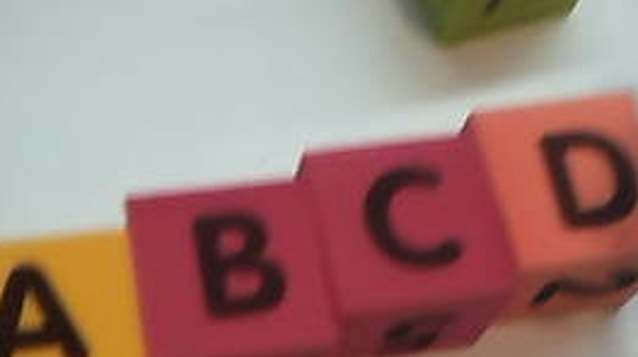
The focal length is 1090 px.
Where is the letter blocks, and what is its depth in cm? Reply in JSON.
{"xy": [315, 285], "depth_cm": 28.9}
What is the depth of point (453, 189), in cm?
30.4
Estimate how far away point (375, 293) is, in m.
0.29
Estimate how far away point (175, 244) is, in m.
0.29
